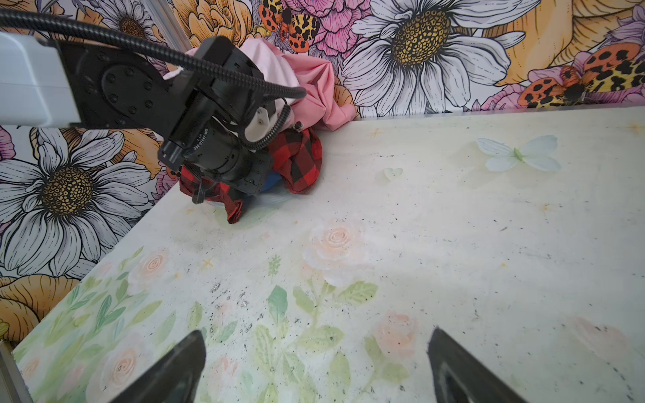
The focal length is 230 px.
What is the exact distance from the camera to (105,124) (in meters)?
0.188

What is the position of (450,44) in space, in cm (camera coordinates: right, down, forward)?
(24.9, -29.2, 41.7)

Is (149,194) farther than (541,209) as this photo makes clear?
Yes

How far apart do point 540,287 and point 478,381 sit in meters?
0.266

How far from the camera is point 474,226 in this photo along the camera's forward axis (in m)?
0.307

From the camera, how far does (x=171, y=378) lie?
0.071 meters

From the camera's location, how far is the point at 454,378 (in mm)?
75

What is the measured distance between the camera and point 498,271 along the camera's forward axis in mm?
265

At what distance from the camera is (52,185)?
19.21 inches

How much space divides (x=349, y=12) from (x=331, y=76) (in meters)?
0.109

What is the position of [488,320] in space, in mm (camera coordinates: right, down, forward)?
(183, 107, 239)

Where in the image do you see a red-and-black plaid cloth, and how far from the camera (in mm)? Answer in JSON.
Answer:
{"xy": [300, 157], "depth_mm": 392}

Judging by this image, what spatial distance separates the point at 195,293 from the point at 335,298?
0.245 m

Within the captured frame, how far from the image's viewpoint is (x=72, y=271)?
0.530m

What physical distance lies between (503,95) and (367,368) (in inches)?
20.57

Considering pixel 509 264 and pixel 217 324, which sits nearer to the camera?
pixel 509 264

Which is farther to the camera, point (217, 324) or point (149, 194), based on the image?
point (149, 194)

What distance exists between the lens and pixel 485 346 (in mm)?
228
